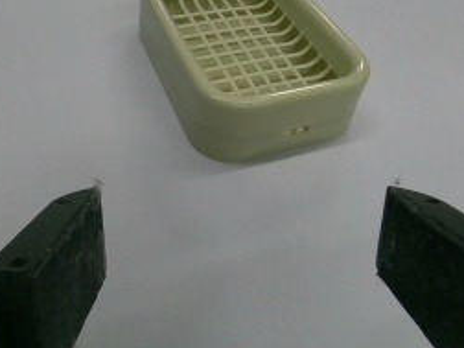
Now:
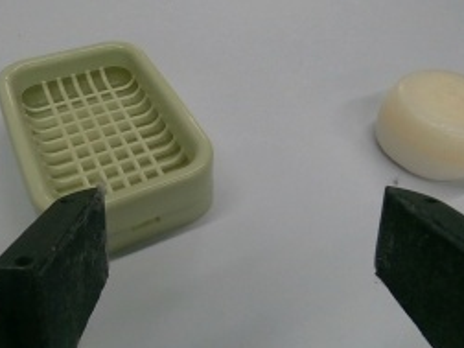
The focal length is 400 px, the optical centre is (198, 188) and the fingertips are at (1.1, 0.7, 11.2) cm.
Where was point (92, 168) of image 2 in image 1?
[238, 74]
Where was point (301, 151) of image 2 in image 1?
[432, 89]
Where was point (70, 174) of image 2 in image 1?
[217, 78]
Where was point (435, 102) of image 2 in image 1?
out of view
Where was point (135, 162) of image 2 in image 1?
[279, 74]
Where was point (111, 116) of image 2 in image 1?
[249, 31]
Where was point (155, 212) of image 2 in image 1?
[304, 121]
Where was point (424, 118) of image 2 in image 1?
out of view
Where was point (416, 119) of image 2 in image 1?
out of view
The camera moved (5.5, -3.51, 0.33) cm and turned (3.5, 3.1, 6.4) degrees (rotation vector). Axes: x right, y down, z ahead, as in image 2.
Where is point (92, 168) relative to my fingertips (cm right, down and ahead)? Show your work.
Match in image 1: (238, 74)
Lens distortion: small
With the camera's turn undone = (238, 74) rotated by (-3.5, -3.1, -6.4) degrees = (204, 98)
Disparity in x = 204 - 92 = 112 px
Pixels from centre = 204 - 198 = 6 px
Depth = (focal length * move right - pixels from centre * move ahead) / disparity = (400 * 5.5 - 6 * 0.33) / 112 = (2200 - 1.98) / 112 = 2198.02 / 112 = 19.6 cm
Right of the camera = (x - centre x) * depth / focal length = (92 - 198) * 19.6 / 400 = -5.2 cm
Down from the camera = (y - centre y) * depth / focal length = (168 - 188) * 19.6 / 400 = -1.0 cm
Offset = (right, down, depth) - fingertips = (-5.2, -1.0, 19.6) - (1.1, 0.7, 11.2) = (-6.3, -1.7, 8.4) cm
Would closing now pinch that exact spot? no
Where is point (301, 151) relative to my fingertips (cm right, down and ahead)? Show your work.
Match in image 1: (432, 89)
Lens distortion: small
With the camera's turn undone = (432, 89) rotated by (-3.5, -3.1, -6.4) degrees = (390, 94)
Disparity in x = 390 - 301 = 89 px
Pixels from centre = 390 - 198 = 192 px
Depth = (focal length * move right - pixels from centre * move ahead) / disparity = (400 * 5.5 - 192 * 0.33) / 89 = (2200 - 63.36) / 89 = 2136.64 / 89 = 24.0 cm
Right of the camera = (x - centre x) * depth / focal length = (301 - 198) * 24.0 / 400 = 6.2 cm
Down from the camera = (y - centre y) * depth / focal length = (151 - 188) * 24.0 / 400 = -2.2 cm
Offset = (right, down, depth) - fingertips = (6.2, -2.2, 24.0) - (1.1, 0.7, 11.2) = (5.1, -2.9, 12.8) cm
Would closing now pinch that exact spot? no
